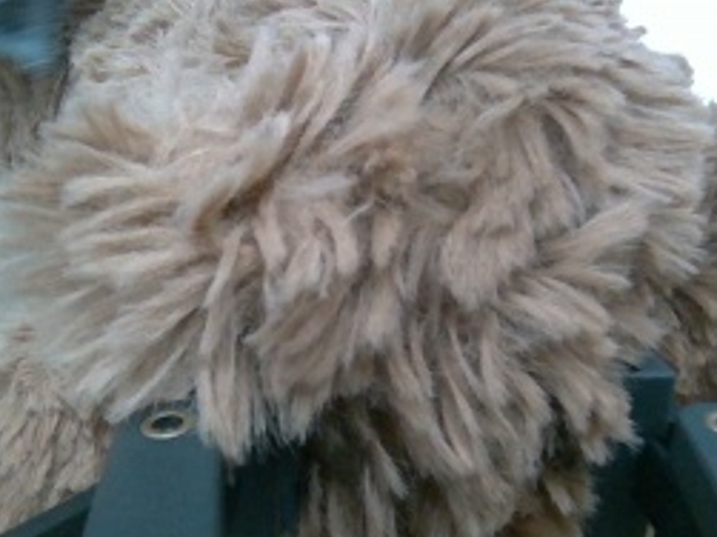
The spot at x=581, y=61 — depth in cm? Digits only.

8.0

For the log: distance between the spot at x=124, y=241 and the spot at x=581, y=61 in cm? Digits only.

6.3

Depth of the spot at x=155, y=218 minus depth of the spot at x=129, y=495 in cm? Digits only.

2.0

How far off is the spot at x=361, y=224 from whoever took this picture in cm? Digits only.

7.5

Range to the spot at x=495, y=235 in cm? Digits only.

7.5

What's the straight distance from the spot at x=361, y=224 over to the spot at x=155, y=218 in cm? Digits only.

2.7

